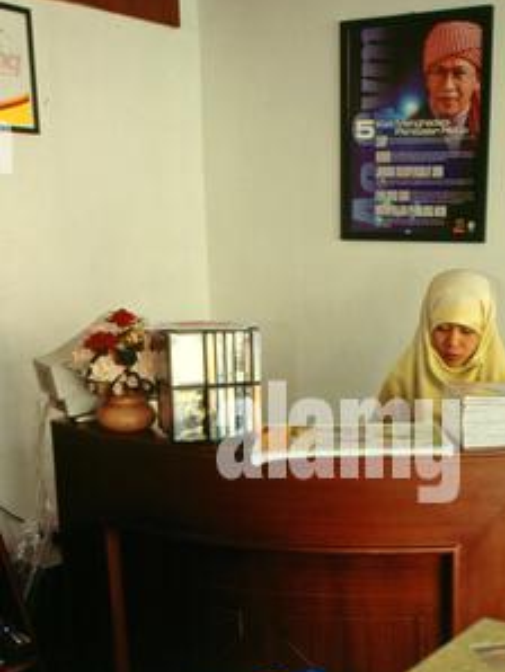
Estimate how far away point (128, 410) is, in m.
2.734
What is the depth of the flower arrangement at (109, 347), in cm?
266.6
